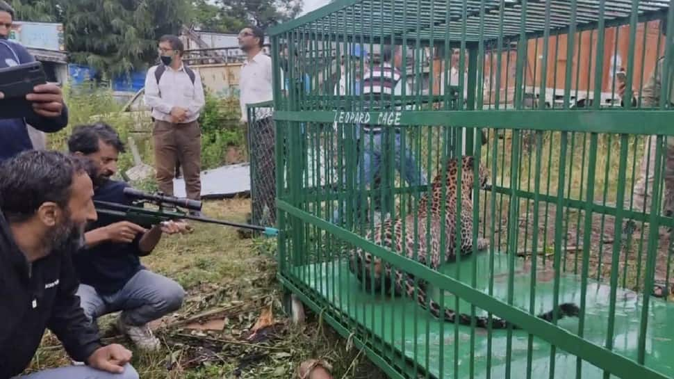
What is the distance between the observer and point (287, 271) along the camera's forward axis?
4.00m

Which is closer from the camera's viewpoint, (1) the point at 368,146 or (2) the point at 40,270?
(2) the point at 40,270

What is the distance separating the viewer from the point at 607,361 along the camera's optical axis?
163cm

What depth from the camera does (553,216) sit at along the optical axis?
236 inches

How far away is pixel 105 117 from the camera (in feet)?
34.5

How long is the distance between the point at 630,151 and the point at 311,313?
355cm

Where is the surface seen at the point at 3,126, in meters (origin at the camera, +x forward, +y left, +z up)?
(3.09, 1.77, 0.33)

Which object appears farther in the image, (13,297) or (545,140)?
(545,140)

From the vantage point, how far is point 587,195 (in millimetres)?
1695

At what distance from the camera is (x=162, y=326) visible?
3854 mm

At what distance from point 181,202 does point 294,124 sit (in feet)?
2.77

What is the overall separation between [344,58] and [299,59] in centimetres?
58

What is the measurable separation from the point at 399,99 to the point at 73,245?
5.57 feet

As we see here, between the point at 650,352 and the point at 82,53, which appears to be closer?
the point at 650,352

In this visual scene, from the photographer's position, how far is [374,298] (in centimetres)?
301

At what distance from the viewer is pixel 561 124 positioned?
1.70 meters

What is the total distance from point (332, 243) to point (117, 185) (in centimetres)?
127

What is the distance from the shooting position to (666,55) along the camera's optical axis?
1464 millimetres

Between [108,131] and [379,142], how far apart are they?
149cm

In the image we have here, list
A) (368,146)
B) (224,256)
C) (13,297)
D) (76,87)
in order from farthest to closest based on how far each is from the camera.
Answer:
(76,87), (224,256), (368,146), (13,297)

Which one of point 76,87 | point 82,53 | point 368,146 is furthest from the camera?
point 82,53

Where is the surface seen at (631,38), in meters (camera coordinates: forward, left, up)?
(1.49, -0.75, 0.39)

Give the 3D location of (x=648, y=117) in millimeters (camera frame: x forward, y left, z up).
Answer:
(1445, -774, 179)
